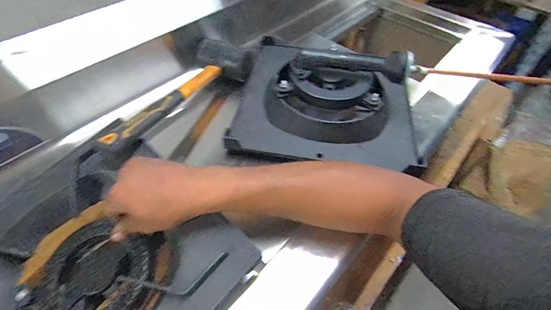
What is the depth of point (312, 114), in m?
0.436
